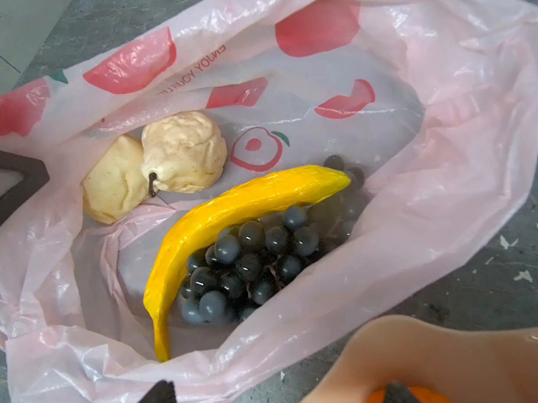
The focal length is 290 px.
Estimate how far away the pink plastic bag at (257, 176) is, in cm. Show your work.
Actual size ≈ 18.5 cm
Edge pixels: (179, 13), (337, 340)
Size in the image = √((337 - 179)² + (340 - 13)²) = 363 px
Distance from the camera = focal length · actual size / size in the image = 290 · 18.5 / 363 = 14.8 cm
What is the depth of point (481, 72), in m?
0.144
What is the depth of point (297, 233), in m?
0.196
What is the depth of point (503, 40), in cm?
13.0
